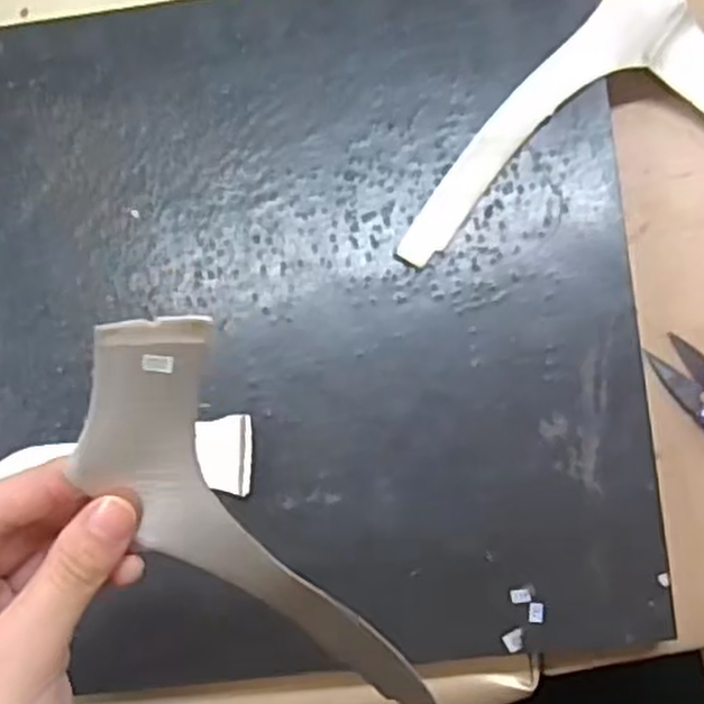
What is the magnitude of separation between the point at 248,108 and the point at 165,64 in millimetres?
42

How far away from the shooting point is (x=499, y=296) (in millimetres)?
364

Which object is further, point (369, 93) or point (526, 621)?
point (369, 93)

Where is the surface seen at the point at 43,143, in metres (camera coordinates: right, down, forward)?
(-0.139, -0.090, 0.375)

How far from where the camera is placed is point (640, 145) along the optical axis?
40.2cm

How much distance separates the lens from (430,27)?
39.0cm

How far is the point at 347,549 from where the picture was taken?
34.1 cm

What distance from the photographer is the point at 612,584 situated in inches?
13.23

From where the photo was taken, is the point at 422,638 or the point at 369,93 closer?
the point at 422,638

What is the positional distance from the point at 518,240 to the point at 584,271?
0.099 feet

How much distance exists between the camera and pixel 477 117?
0.38m

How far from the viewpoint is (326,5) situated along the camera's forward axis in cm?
39.1

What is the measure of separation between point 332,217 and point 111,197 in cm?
9.7

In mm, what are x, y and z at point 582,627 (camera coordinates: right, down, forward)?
(92, 114, 334)

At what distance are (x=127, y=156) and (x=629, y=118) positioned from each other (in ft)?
0.73

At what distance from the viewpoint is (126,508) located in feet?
0.78

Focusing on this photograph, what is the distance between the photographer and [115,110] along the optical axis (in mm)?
380

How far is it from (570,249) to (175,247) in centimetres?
16.7

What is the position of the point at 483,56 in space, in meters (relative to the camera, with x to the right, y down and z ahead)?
(0.053, -0.122, 0.387)

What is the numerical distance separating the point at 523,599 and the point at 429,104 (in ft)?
0.70
